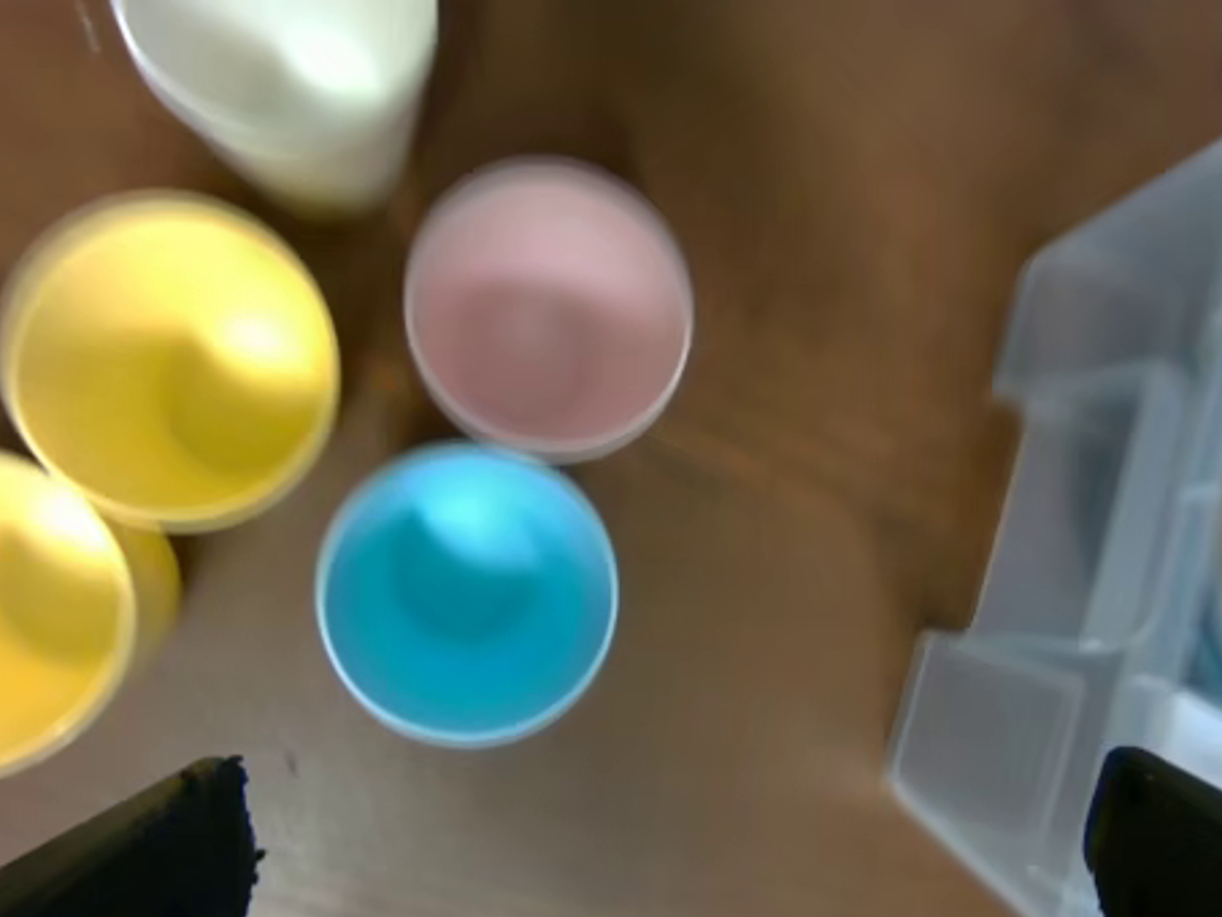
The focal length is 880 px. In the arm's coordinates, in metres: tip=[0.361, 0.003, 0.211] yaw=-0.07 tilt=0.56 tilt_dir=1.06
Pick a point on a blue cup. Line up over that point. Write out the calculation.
Blue cup: at (469, 558)
Going straight down, the gripper lands at: (488, 609)
Error right in the picture ~ -0.007 m
Error up in the picture ~ 0.018 m
Picture right, in the arm's axes = (cos(yaw), sin(yaw)) = (cos(-0.07), sin(-0.07)) = (0.998, -0.070)
Picture up, in the arm's axes = (-sin(yaw), cos(yaw)) = (0.070, 0.998)
Move = error right * picture right + error up * picture up = -0.007 * (0.998, -0.070) + 0.018 * (0.070, 0.998) = (-0.006, 0.018) m
Goal = tip + move = (0.361, 0.003) + (-0.006, 0.018) = (0.355, 0.021) m
Length of the move = sqrt((-0.006)**2 + 0.018**2) = 0.019 m
Lined up before the move (within 0.02 m)? 0.019 < 0.02, so yes
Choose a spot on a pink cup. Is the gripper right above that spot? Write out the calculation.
Pink cup: at (547, 271)
Going straight down, the gripper lands at: (488, 609)
Error right in the picture ~ 0.015 m
Error up in the picture ~ 0.113 m
Picture right, in the arm's axes = (cos(yaw), sin(yaw)) = (cos(-0.07), sin(-0.07)) = (0.998, -0.070)
Picture up, in the arm's axes = (-sin(yaw), cos(yaw)) = (0.070, 0.998)
Move = error right * picture right + error up * picture up = 0.015 * (0.998, -0.070) + 0.113 * (0.070, 0.998) = (0.023, 0.112) m
Goal = tip + move = (0.361, 0.003) + (0.023, 0.112) = (0.384, 0.115) m
Length of the move = sqrt(0.023**2 + 0.112**2) = 0.114 m
Lined up (within 0.02 m)? 0.114 >= 0.02, so no
